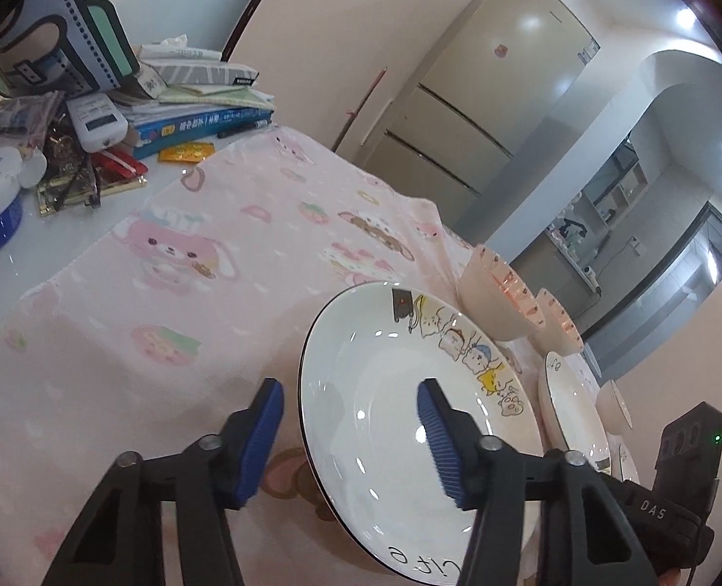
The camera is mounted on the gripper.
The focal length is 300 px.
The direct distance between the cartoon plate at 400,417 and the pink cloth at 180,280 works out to 6.1 in.
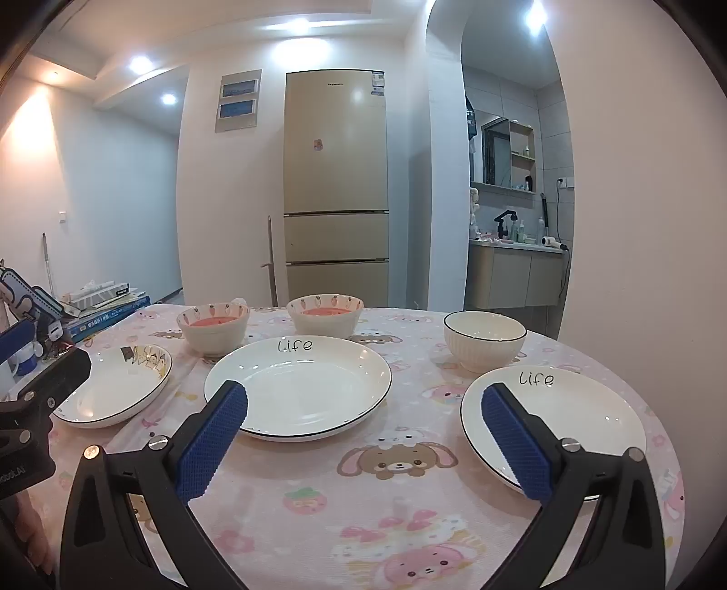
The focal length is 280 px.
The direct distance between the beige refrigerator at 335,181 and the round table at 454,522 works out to 53.1 in.
